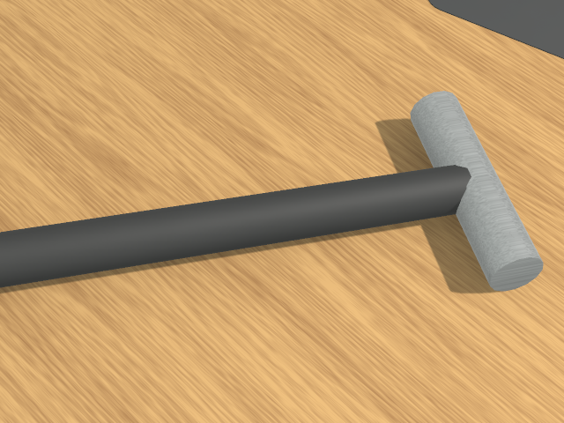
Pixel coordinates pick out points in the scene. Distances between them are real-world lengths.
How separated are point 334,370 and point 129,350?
0.297 ft

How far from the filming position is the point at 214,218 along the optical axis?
460 millimetres

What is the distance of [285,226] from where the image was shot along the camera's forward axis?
1.535 ft

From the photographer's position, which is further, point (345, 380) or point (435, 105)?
point (435, 105)

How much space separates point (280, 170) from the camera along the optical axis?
1.690ft

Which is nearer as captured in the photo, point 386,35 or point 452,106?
point 452,106

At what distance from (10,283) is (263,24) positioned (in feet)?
0.747

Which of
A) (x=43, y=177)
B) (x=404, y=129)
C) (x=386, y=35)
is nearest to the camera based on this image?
(x=43, y=177)

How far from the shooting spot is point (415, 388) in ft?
1.454

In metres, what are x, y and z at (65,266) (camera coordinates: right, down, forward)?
(-0.096, 0.024, 0.445)

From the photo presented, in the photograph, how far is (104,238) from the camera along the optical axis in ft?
1.467

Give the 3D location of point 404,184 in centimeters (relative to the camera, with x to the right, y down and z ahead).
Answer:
(5.9, -1.3, 48.3)

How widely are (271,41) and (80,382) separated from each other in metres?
0.239

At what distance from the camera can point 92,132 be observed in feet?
1.701

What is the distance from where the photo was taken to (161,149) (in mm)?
516

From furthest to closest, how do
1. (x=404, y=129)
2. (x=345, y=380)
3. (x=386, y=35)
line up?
1. (x=386, y=35)
2. (x=404, y=129)
3. (x=345, y=380)

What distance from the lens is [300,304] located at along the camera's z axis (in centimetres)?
46.5

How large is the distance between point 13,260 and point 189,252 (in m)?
0.078

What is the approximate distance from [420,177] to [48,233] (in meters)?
0.178

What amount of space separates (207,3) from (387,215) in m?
0.191

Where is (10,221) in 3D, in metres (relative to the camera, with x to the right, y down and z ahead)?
(-0.130, 0.005, 0.477)

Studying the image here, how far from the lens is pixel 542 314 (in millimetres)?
475
